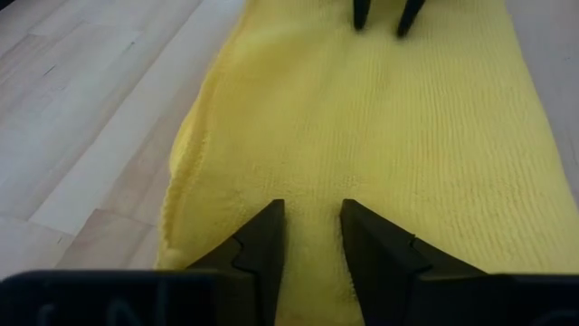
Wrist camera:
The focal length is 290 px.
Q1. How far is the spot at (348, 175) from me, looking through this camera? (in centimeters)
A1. 12.0 centimeters

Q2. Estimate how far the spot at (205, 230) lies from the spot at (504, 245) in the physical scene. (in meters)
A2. 0.110 meters

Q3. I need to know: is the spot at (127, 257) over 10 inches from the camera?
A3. No

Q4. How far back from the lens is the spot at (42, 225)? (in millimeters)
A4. 113 millimeters

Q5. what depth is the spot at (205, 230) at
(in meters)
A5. 0.110 meters

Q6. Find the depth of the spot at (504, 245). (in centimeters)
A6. 10.5 centimeters

